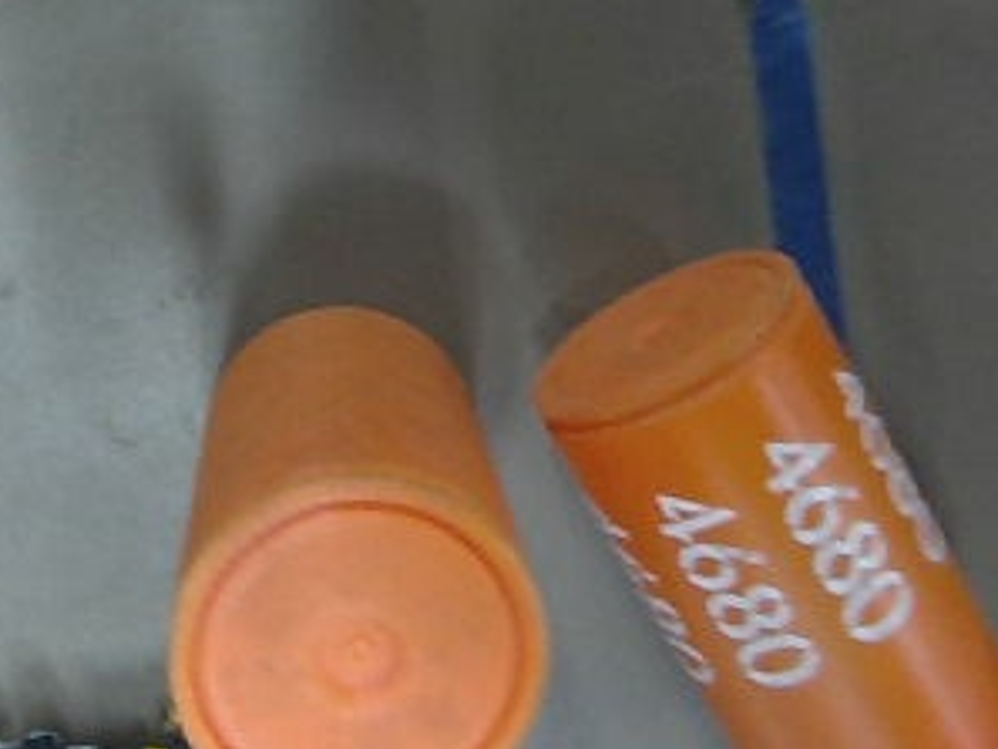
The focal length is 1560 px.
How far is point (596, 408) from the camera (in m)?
0.227
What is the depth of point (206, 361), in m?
0.259
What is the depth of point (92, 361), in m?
0.258
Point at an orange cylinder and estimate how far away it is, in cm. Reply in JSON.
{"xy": [777, 535], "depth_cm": 22.3}
